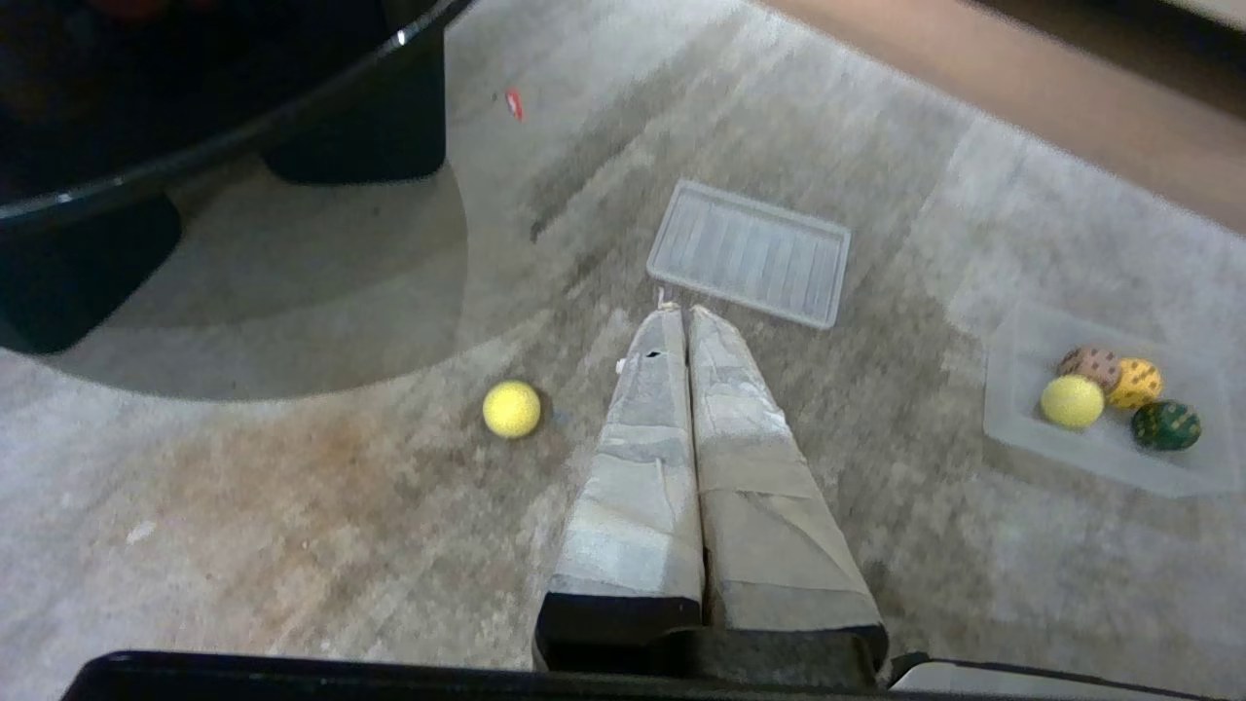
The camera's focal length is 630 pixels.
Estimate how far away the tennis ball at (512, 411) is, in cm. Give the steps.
Physical size ≈ 6.7 cm
Edges: (512, 380), (512, 438)
Size in pixels = 438 - 380 = 58 px
Depth = focal length · physical size / size in pixels = 630 · 6.7 / 58 = 72.8 cm
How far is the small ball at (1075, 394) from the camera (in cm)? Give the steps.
Physical size ≈ 6.5 cm
Edges: (1060, 425), (1084, 378)
Size in pixels = √((1084 - 1060)² + (425 - 378)²) = 53 px
Depth = focal length · physical size / size in pixels = 630 · 6.5 / 53 = 77.3 cm
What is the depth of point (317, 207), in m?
0.901
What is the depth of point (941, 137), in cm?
108.2
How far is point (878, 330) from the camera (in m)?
0.880
